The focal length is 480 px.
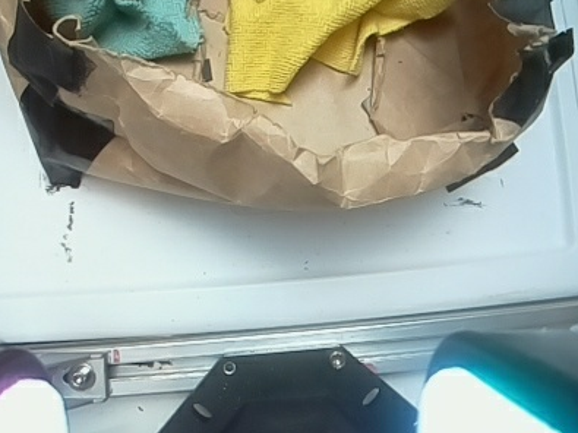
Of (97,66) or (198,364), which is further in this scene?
(198,364)

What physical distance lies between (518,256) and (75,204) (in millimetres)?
280

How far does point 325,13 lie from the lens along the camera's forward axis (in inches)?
10.78

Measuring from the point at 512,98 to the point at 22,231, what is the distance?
277 millimetres

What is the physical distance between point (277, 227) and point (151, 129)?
0.410 feet

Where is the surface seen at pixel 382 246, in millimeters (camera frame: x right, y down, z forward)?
(58, 19, 307)

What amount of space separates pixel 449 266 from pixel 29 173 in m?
0.270

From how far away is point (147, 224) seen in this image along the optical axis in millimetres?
293

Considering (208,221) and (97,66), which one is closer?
(97,66)

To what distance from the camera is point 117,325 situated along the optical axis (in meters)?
0.289

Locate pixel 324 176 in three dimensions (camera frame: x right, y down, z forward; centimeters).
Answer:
(1.4, -1.6, 19.2)

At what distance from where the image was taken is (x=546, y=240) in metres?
0.318

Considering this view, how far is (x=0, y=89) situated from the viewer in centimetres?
28.9

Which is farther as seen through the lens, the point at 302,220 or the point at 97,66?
the point at 302,220

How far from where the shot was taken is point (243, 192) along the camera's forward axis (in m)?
0.210

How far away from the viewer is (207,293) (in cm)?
29.4

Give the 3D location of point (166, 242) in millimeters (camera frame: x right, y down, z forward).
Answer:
(-75, 16, 293)

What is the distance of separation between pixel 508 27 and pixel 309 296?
0.178m

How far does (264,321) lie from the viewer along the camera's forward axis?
0.977ft

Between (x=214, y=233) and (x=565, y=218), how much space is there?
0.733 feet

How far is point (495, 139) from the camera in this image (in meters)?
0.203
